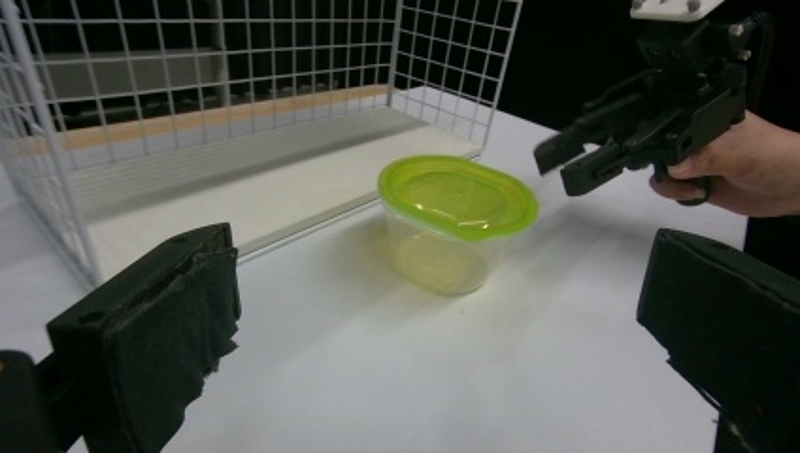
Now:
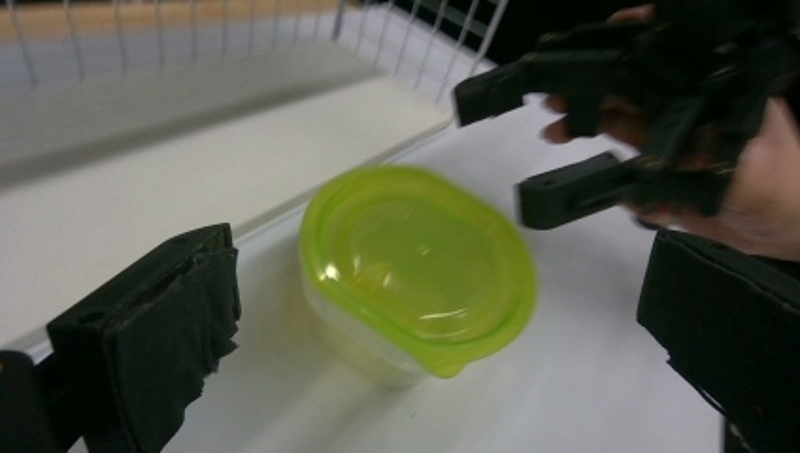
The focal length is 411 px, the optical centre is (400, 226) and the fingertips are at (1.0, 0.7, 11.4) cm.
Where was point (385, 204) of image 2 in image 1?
[430, 175]
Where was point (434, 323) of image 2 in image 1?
[469, 227]
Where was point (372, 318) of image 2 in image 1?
[429, 219]
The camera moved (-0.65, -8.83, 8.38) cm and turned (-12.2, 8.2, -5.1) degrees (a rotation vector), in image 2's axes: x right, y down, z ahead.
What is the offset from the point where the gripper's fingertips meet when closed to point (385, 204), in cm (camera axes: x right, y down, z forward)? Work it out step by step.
Same point in image 1: (430, 175)
Lens distortion: small
With the camera's turn undone = (430, 175) rotated by (12.2, -8.2, 5.1) degrees = (380, 83)
Parallax in y = 83 - 204 = -121 px
Pixels from centre = 83 - 226 = -143 px
Depth = (focal length * move down - pixels from centre * move ahead) / parallax = (411 * (-8.83) - (-143) * 8.38) / (-121) = (-3629.13 - (-1198.34)) / (-121) = -2430.79 / (-121) = 20.1 cm
Right of the camera = (x - centre x) * depth / focal length = (385 - 400) * 20.1 / 411 = -0.7 cm
Down from the camera = (y - centre y) * depth / focal length = (204 - 226) * 20.1 / 411 = -1.1 cm
Offset = (right, down, depth) - fingertips = (-0.7, -1.1, 20.1) - (1.0, 0.7, 11.4) = (-1.7, -1.8, 8.7) cm
Between the fingers? no
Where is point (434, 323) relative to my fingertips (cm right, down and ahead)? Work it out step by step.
Same point in image 1: (469, 227)
Lens distortion: small
With the camera's turn undone = (469, 227) rotated by (12.2, -8.2, 5.1) degrees = (414, 142)
Parallax in y = 142 - 323 = -181 px
Pixels from centre = 142 - 226 = -84 px
Depth = (focal length * move down - pixels from centre * move ahead) / parallax = (411 * (-8.83) - (-84) * 8.38) / (-181) = (-3629.13 - (-703.92)) / (-181) = -2925.21 / (-181) = 16.2 cm
Right of the camera = (x - centre x) * depth / focal length = (434 - 400) * 16.2 / 411 = 1.3 cm
Down from the camera = (y - centre y) * depth / focal length = (323 - 226) * 16.2 / 411 = 3.8 cm
Offset = (right, down, depth) - fingertips = (1.3, 3.8, 16.2) - (1.0, 0.7, 11.4) = (0.3, 3.1, 4.8) cm
Between the fingers? no
